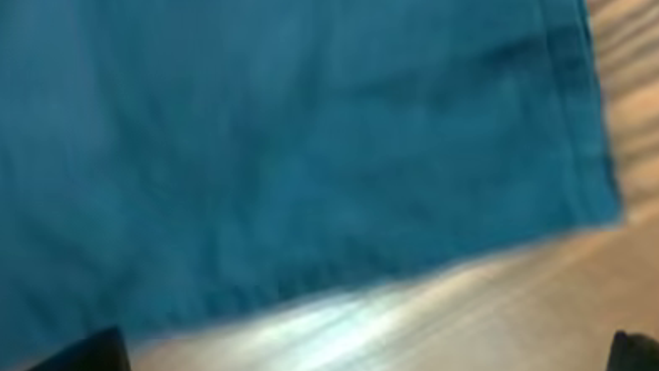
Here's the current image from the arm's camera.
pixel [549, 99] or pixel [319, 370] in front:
pixel [549, 99]
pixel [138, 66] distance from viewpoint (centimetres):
19.6
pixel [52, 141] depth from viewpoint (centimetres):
21.7
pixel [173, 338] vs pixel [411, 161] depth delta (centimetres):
6.6
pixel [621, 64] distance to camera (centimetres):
16.2
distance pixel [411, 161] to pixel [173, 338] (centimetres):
14.1
